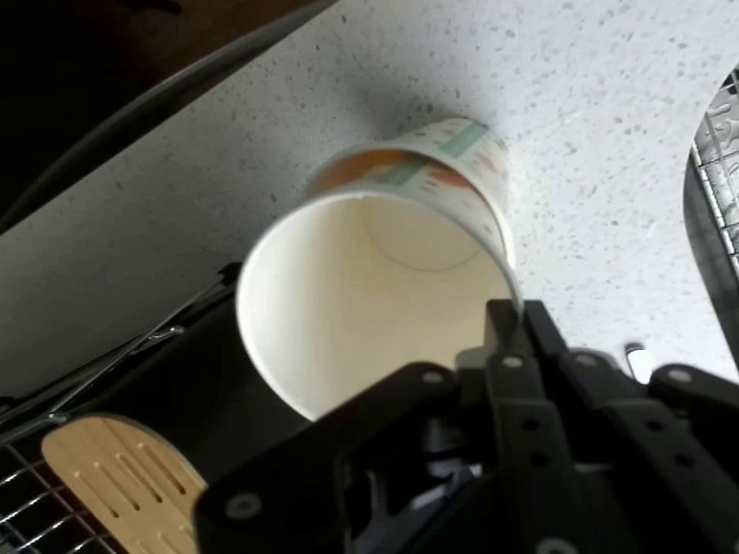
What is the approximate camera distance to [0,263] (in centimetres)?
48.2

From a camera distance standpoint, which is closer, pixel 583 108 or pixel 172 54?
pixel 583 108

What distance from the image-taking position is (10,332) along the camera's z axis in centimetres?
52.2

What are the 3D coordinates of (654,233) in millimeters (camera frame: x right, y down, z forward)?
(149, -23, 285)

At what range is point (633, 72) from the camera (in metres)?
0.256

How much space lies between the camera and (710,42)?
24.0 cm

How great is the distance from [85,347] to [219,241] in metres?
0.191

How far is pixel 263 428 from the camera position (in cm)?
22.3

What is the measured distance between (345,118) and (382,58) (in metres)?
0.040

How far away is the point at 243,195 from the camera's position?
36.5cm

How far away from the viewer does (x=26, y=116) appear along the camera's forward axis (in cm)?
116.2

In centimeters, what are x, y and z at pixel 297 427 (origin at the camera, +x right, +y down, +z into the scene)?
(-3.0, 6.3, 23.9)

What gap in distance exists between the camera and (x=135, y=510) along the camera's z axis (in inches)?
8.31

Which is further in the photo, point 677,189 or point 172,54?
point 172,54

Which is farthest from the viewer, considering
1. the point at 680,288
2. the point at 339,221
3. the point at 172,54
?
the point at 172,54

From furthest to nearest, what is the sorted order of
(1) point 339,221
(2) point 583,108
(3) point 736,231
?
(3) point 736,231
(2) point 583,108
(1) point 339,221

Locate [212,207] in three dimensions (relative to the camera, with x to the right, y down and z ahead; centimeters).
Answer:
(-10.2, -4.6, 37.8)

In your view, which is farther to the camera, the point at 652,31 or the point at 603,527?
the point at 652,31

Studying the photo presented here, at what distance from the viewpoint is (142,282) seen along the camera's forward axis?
1.425 ft

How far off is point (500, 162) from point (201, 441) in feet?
0.570

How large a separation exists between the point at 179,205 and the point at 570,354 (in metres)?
0.316

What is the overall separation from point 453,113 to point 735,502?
24.9 cm

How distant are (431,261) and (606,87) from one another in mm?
118
